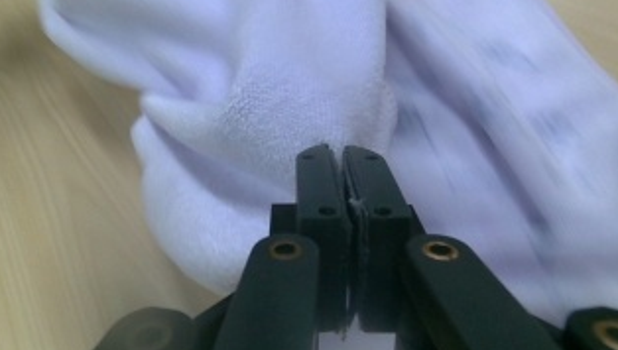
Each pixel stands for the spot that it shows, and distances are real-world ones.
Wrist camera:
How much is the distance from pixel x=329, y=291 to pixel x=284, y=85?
approximately 8.0 cm
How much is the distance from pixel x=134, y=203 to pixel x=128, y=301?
approximately 5.3 cm
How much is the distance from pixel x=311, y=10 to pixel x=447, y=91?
approximately 9.3 cm
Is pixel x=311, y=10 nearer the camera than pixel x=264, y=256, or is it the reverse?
pixel x=264, y=256
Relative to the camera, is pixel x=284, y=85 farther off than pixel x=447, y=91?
no
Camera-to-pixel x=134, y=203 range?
approximately 23.0 cm
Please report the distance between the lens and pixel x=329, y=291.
approximately 8.0 cm
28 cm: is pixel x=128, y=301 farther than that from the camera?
no
